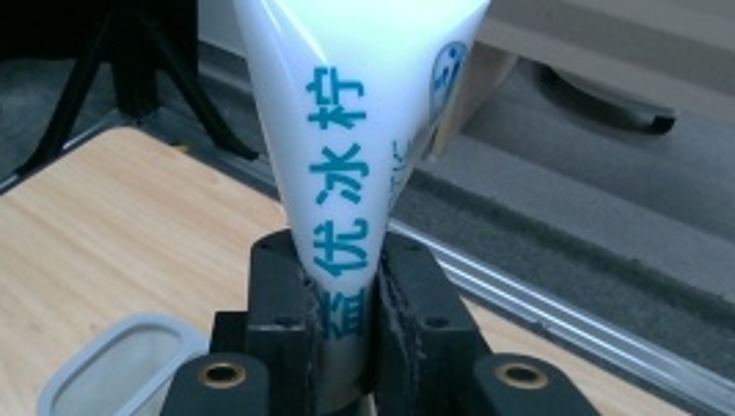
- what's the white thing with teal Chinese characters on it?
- a squeeze tube, likely toothpaste
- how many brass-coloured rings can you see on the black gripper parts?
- two
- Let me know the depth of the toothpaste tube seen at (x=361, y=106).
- 0.086 meters
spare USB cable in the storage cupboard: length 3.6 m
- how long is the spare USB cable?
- 3.6 m
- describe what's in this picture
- A black gripper holds a white tube with teal Chinese lettering above a light wood tabletop, with a grey rounded lid-like object at the lower left and a grey floor behind.
